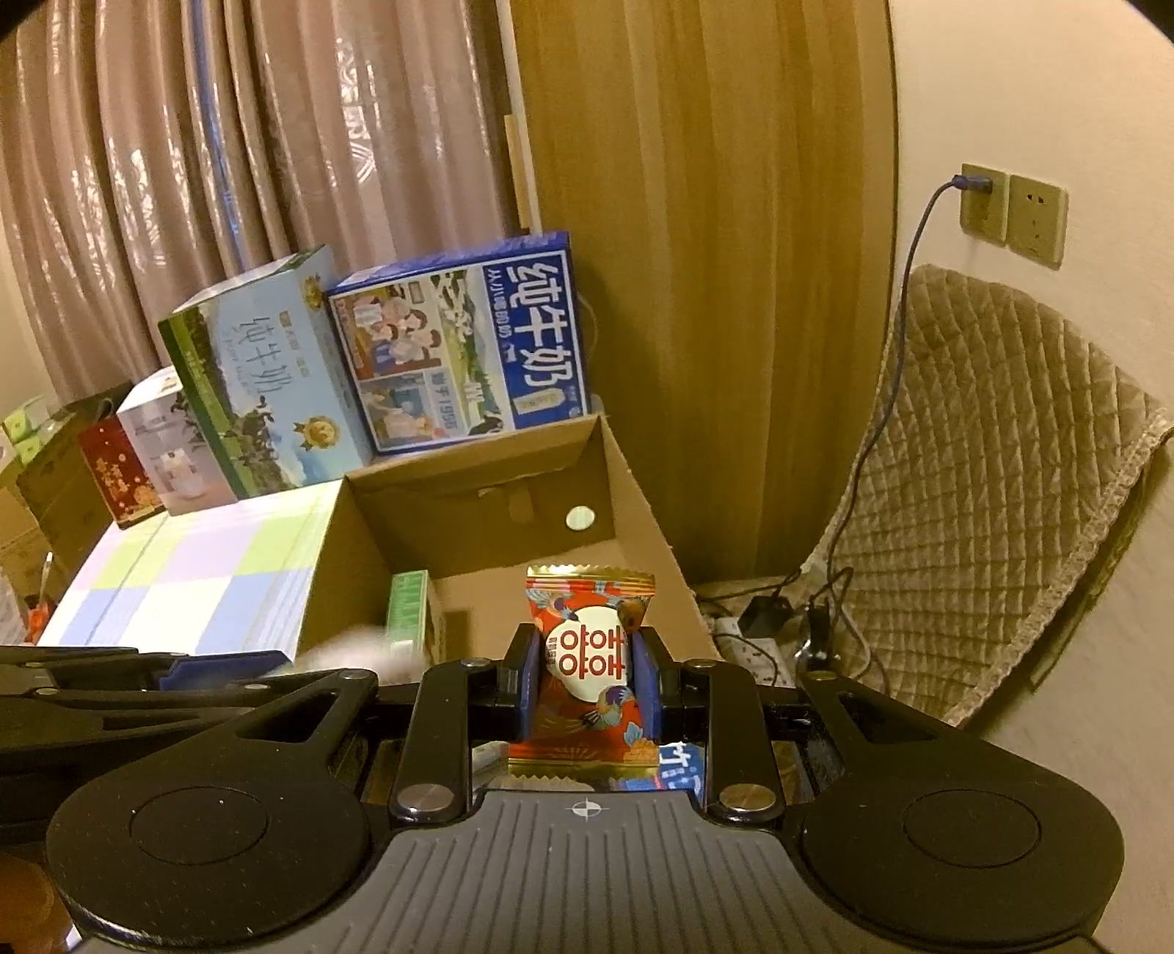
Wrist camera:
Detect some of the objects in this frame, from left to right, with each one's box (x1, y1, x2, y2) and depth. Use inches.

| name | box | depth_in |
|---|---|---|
| cardboard box | [117, 367, 237, 515] | 21.3 |
| blue milk carton box | [159, 246, 372, 499] | 20.8 |
| cardboard box | [299, 416, 717, 660] | 17.7 |
| blue milk carton box | [327, 233, 588, 453] | 23.2 |
| green small box | [387, 570, 445, 666] | 14.8 |
| beige curtain | [511, 0, 896, 581] | 22.6 |
| black power adapter | [738, 594, 795, 640] | 28.4 |
| beige quilted cushion | [835, 266, 1172, 724] | 17.4 |
| wall socket | [960, 164, 1010, 245] | 17.5 |

